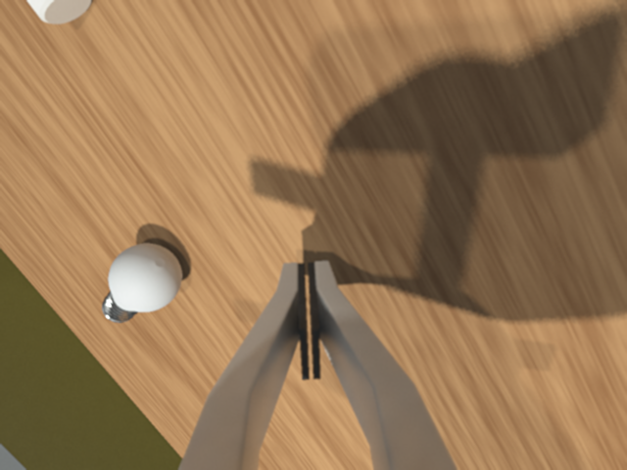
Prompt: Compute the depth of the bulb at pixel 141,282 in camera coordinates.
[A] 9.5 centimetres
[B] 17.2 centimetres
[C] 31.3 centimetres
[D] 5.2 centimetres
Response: [B] 17.2 centimetres

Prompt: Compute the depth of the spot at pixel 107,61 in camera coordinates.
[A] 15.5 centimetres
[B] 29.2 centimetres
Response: [A] 15.5 centimetres

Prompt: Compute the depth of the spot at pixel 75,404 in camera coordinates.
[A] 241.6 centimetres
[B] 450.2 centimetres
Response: [A] 241.6 centimetres

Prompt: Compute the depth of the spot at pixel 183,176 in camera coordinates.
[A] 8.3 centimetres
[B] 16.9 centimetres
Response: [B] 16.9 centimetres

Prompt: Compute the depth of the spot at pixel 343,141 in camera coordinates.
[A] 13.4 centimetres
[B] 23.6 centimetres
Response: [A] 13.4 centimetres

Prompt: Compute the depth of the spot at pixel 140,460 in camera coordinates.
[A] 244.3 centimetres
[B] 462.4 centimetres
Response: [A] 244.3 centimetres

